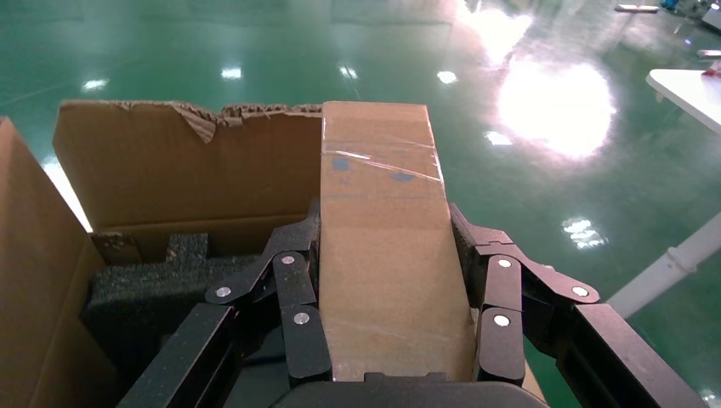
From the camera's viewpoint, the farther of the small taped brown box at (386,246) and the spot at pixel (485,86) is the spot at pixel (485,86).
Of the spot at pixel (705,307) and the spot at pixel (552,325), the lower depth value goes to the spot at pixel (552,325).
Between the spot at pixel (207,331) and the spot at pixel (569,97), the greater distance from the camera belongs to the spot at pixel (569,97).
The spot at pixel (705,307) lies at a distance from the small taped brown box at (386,246) of about 1.65 m.
From the spot at pixel (569,97) to the spot at pixel (552,325) it is 2.60 m.
The picture puts the spot at pixel (612,179) at a depth of 1.82 m.
Between the spot at pixel (485,86) and the spot at pixel (489,198), the distance is 0.94 m.
